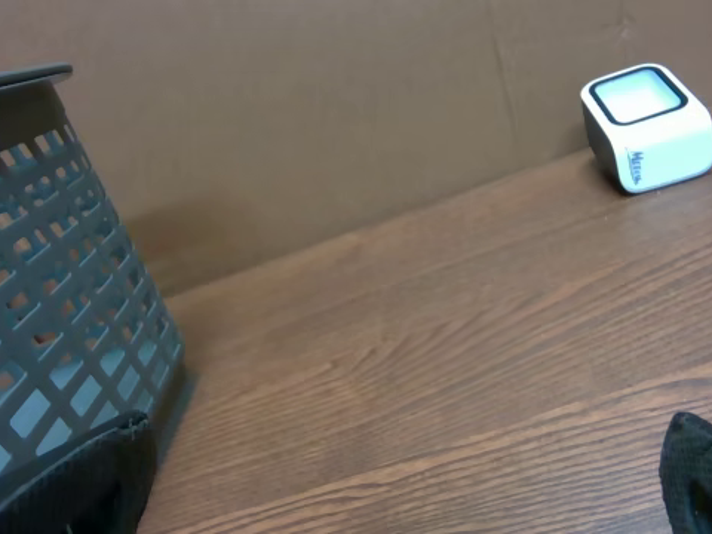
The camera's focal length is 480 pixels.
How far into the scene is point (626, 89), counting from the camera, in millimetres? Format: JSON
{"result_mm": 461}
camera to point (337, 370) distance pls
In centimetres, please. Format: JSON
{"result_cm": 40.0}
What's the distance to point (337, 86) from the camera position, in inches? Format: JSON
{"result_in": 22.2}
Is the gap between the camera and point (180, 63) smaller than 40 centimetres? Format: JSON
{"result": false}
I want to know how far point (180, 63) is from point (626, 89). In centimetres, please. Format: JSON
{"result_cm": 48.2}
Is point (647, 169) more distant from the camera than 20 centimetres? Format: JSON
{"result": true}
